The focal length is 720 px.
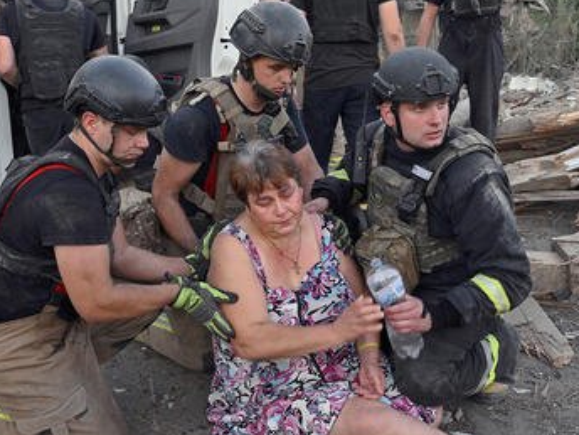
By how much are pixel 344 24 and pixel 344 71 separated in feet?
0.98

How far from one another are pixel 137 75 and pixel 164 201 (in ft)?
2.77

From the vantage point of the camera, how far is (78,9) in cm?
437

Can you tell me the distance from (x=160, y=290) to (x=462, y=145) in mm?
1185

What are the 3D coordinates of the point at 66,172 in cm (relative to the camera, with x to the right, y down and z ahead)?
(-72, -14, 230)

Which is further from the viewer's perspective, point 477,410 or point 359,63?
point 359,63

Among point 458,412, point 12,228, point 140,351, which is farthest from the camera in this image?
point 140,351

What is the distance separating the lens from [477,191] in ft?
8.31

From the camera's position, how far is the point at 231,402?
2763 mm

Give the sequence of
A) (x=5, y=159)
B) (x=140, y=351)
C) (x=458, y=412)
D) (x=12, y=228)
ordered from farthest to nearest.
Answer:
1. (x=5, y=159)
2. (x=140, y=351)
3. (x=458, y=412)
4. (x=12, y=228)

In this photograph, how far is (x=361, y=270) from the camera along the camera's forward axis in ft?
9.37

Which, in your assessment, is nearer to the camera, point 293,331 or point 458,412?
point 293,331

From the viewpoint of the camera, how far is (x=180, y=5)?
4.83 m

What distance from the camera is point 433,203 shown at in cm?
269

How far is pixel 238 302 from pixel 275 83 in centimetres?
103

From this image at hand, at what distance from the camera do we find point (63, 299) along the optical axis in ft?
8.70

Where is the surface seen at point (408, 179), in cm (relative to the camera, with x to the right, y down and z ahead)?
(44, -14, 273)

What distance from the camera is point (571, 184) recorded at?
18.2 feet

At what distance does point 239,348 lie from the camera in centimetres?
254

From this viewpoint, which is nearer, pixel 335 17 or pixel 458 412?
pixel 458 412

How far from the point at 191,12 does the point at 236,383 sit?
2.87m

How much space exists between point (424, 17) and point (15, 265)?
3.91 m

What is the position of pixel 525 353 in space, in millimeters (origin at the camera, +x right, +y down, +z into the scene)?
(1118, 642, 3517)
